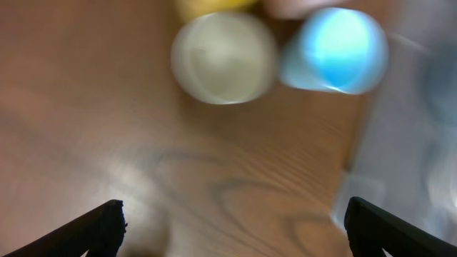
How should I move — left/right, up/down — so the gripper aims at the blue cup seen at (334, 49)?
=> right: 100 mm and up: 43 mm
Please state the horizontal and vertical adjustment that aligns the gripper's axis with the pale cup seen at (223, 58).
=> left: 9 mm and up: 26 mm
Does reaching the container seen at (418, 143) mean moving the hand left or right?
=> right
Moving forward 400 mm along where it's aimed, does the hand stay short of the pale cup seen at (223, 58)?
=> nope
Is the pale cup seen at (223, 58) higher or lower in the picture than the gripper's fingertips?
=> higher
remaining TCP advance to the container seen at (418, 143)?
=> 235 mm
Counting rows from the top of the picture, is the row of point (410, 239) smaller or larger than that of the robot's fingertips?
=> larger
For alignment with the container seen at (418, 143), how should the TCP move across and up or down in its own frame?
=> right: 287 mm and down: 101 mm
